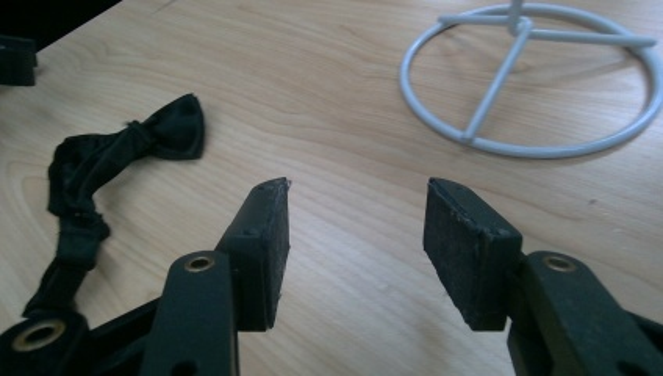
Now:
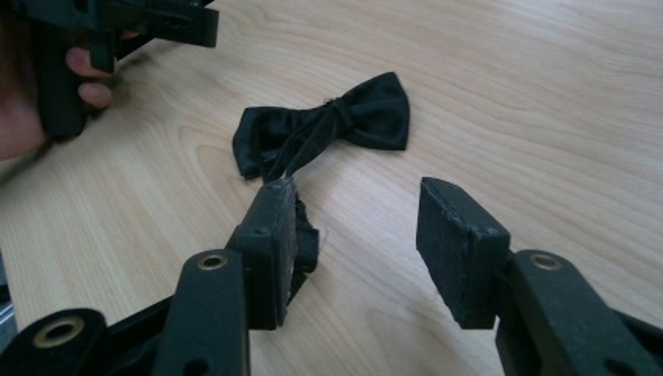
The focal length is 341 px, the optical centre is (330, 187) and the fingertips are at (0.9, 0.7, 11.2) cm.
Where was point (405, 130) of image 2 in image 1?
[200, 141]
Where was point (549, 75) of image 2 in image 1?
[320, 84]
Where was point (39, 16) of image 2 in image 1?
out of view
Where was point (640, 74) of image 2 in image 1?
[380, 78]
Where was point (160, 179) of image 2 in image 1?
out of view
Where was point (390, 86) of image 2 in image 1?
[188, 105]
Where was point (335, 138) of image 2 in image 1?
[140, 154]
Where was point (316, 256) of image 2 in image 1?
[95, 255]
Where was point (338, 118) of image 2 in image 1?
[139, 136]
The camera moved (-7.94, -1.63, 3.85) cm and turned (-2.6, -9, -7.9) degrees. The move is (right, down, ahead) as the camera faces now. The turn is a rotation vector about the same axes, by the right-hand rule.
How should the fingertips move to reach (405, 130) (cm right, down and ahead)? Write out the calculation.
Match in image 1: (200, 141)
Lens distortion: small
Without the rotation = (200, 141) rotated by (2.6, 9, 7.9) degrees = (266, 114)
Parallax in x = 266 - 405 = -139 px
Pixels from centre = 266 - 330 = -64 px
Depth = (focal length * move right - pixels from centre * move ahead) / parallax = (341 * (-7.94) - (-64) * 3.85) / (-139) = (-2707.54 - (-246.4)) / (-139) = -2461.14 / (-139) = 17.7 cm
Right of the camera = (x - centre x) * depth / focal length = (405 - 330) * 17.7 / 341 = 3.9 cm
Down from the camera = (y - centre y) * depth / focal length = (130 - 187) * 17.7 / 341 = -3.0 cm
From the fingertips = (right, down, depth) - fingertips = (3.9, -3.0, 17.7) - (0.9, 0.7, 11.2) = (3.0, -3.7, 6.5) cm
Would the fingertips close on that exact spot? no
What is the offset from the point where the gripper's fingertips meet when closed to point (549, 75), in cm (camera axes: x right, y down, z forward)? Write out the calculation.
Match in image 1: (320, 84)
Lens distortion: small
Without the rotation = (320, 84) rotated by (2.6, 9, 7.9) degrees = (390, 69)
Parallax in x = 390 - 549 = -159 px
Pixels from centre = 390 - 330 = 60 px
Depth = (focal length * move right - pixels from centre * move ahead) / parallax = (341 * (-7.94) - 60 * 3.85) / (-159) = (-2707.54 - 231) / (-159) = -2938.54 / (-159) = 18.5 cm
Right of the camera = (x - centre x) * depth / focal length = (549 - 330) * 18.5 / 341 = 11.9 cm
Down from the camera = (y - centre y) * depth / focal length = (75 - 187) * 18.5 / 341 = -6.1 cm
From the fingertips = (right, down, depth) - fingertips = (11.9, -6.1, 18.5) - (0.9, 0.7, 11.2) = (11.0, -6.8, 7.3) cm
Would the fingertips close on that exact spot? no
